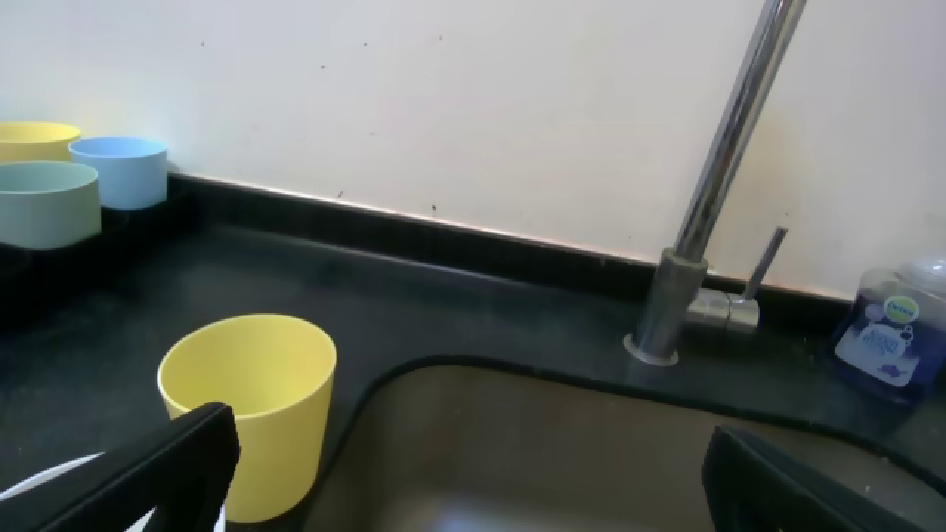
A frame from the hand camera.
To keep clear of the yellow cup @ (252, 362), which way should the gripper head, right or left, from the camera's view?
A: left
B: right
B
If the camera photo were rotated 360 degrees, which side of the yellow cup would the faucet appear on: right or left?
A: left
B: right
B
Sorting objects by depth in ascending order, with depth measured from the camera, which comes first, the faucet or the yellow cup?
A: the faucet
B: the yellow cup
B
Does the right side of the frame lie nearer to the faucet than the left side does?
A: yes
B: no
A
